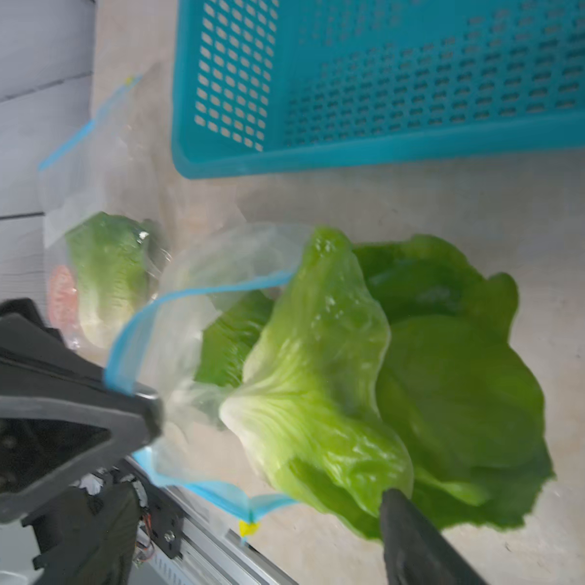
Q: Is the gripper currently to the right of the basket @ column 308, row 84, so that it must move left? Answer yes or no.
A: no
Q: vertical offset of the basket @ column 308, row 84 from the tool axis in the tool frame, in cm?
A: 12.9 cm up
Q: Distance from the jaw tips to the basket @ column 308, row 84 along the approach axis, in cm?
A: 30.7 cm
